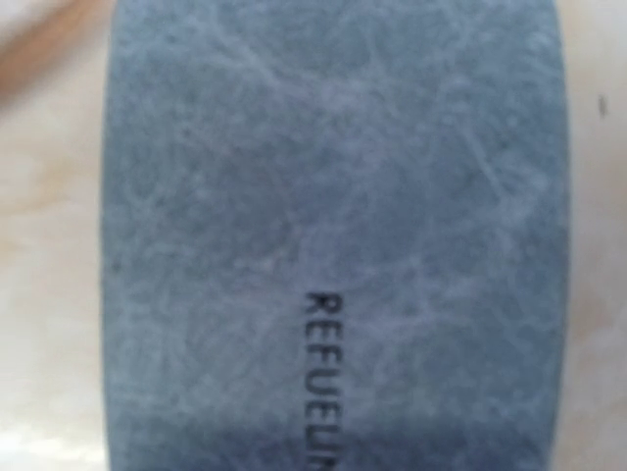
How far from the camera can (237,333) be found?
0.123m

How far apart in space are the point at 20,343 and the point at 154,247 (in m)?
0.054

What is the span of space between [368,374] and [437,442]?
25mm

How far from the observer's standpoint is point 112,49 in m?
0.132

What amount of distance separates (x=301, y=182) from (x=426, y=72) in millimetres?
42

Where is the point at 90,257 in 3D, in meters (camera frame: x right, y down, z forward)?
(-0.061, 0.006, 0.133)

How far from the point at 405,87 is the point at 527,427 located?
0.309 ft

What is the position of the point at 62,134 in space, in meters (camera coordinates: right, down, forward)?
(-0.071, -0.029, 0.133)

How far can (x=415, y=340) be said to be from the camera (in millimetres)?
120

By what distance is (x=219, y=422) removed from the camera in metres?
0.122

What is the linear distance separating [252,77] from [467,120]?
0.184 ft

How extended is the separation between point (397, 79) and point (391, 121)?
1.1 centimetres

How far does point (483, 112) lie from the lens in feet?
0.398

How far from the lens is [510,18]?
0.123 meters

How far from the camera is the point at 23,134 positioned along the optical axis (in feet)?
0.440

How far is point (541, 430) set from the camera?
123 millimetres

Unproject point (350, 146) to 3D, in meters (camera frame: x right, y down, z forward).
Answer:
(0.010, -0.022, 0.123)

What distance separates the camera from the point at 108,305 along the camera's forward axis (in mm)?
130
